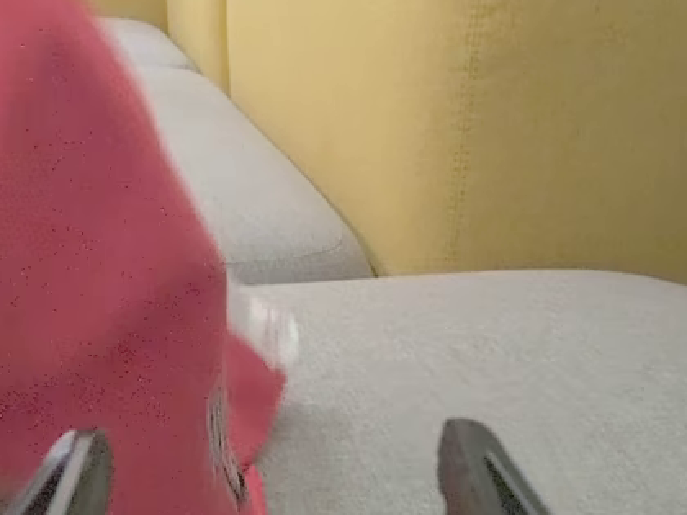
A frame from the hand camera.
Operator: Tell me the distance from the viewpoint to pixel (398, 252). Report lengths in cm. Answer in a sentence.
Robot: Pixel (398, 252) is at a depth of 73.2 centimeters.
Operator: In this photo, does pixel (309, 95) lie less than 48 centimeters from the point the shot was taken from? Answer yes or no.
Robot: No.
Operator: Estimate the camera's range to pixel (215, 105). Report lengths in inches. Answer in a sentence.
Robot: From the viewpoint of this photo, pixel (215, 105) is 48.3 inches away.
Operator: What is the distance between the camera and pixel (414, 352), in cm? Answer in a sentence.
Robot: The z-distance from the camera to pixel (414, 352) is 40.6 centimeters.
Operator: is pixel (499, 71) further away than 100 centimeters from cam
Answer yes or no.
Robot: No.
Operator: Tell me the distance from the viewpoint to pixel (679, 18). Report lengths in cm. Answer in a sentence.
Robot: In this image, the depth of pixel (679, 18) is roughly 64.2 centimeters.
